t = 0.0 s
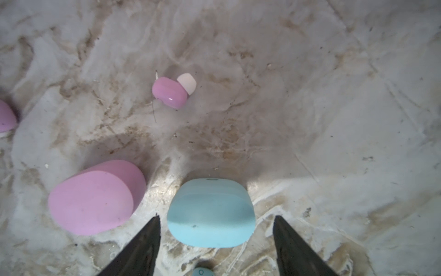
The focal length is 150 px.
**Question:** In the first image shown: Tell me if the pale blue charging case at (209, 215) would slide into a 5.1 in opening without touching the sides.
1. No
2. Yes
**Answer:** 2

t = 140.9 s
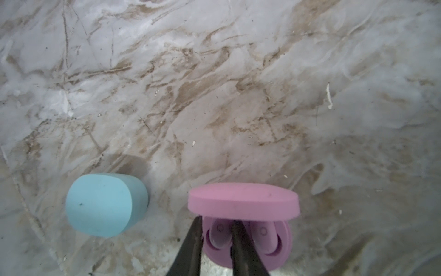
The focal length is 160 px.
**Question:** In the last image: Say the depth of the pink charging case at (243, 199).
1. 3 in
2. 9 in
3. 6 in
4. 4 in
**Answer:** 1

